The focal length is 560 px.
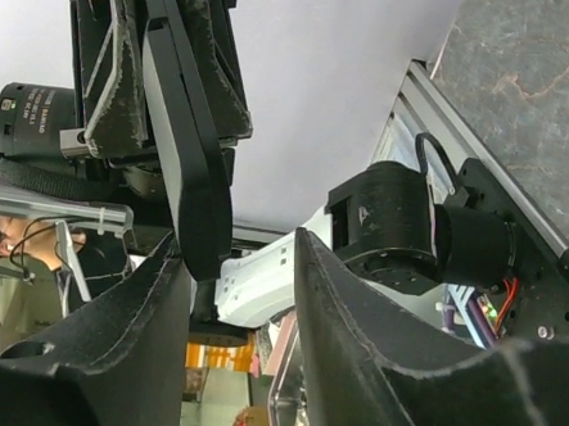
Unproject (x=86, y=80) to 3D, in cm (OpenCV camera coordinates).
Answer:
(-8.2, -5.5, 22.0)

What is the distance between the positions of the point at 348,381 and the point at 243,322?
1.624 feet

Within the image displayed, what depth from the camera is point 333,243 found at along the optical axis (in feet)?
1.403

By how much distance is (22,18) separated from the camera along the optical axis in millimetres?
593

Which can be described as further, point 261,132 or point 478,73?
point 261,132

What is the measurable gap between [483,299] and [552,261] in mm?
100

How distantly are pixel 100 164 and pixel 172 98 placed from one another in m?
0.203

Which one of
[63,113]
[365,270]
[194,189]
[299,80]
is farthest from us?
[299,80]

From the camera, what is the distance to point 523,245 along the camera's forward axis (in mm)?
432

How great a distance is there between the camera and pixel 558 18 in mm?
440

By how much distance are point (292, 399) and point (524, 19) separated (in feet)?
2.056

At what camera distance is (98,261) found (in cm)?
73.4

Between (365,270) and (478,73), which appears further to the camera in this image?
(478,73)

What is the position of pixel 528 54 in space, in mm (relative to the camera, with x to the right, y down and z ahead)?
(205, -134, 472)

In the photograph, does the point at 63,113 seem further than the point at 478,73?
No

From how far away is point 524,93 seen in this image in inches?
18.56

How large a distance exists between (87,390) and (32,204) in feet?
2.460

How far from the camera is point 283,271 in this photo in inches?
19.41

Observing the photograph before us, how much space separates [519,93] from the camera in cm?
47.6

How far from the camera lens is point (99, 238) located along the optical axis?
0.760m

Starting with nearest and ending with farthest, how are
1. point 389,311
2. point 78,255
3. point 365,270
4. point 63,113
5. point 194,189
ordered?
point 389,311, point 194,189, point 63,113, point 365,270, point 78,255

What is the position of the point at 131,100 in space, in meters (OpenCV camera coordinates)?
(-0.052, -0.038, 0.181)

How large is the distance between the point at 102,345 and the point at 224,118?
0.139 m
